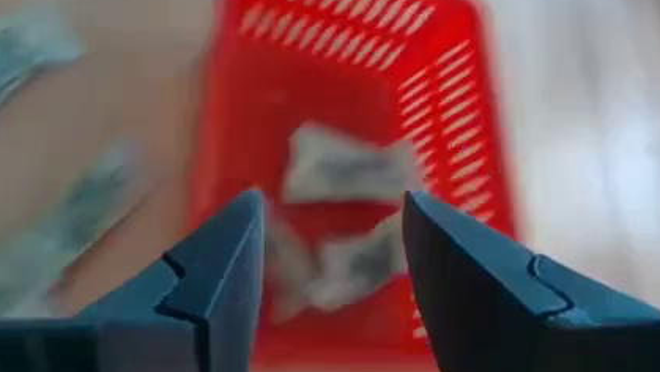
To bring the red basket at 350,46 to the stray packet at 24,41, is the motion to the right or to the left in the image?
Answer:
left
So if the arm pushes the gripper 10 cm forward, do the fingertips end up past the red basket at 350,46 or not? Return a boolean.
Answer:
false
